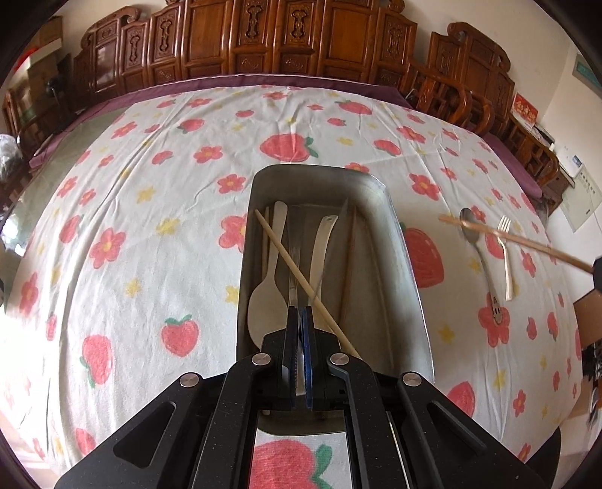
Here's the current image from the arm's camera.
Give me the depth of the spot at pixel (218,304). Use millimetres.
About 184mm
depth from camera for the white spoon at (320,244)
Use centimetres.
About 19.5cm
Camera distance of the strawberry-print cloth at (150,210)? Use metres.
About 0.227m
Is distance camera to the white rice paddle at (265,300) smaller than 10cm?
No
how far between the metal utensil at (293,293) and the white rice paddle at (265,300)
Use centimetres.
About 2.6cm
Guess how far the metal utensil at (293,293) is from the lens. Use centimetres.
About 18.6cm
